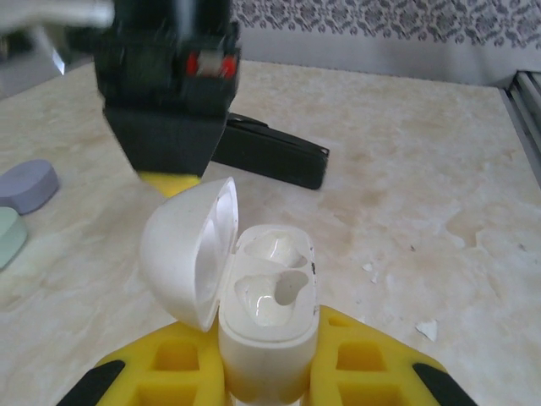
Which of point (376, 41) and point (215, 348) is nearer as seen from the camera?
point (215, 348)

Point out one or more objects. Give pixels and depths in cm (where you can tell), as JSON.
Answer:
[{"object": "lilac case", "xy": [30, 184], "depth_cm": 29.3}, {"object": "black block", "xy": [275, 154], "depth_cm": 32.1}, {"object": "white charging case", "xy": [269, 292], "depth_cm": 7.3}, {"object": "mint-green case", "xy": [7, 237]}]

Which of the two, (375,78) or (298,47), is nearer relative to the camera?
(375,78)

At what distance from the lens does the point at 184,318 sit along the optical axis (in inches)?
2.49

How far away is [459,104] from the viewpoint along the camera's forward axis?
0.461 meters

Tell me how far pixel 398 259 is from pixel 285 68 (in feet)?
1.449

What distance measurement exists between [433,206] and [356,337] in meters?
0.266

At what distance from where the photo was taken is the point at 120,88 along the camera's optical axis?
14.8cm

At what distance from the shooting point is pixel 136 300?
0.229m

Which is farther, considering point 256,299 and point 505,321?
point 505,321

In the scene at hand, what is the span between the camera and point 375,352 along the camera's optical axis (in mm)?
66

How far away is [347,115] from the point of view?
0.439 metres

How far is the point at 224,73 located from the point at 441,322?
199 millimetres

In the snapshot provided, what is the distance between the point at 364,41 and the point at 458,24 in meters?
0.152

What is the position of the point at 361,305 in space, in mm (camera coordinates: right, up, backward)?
(65, -67, -223)

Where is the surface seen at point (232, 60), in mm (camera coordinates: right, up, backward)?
(-14, 61, -140)

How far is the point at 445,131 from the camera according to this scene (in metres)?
0.404

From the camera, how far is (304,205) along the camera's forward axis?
0.302 m
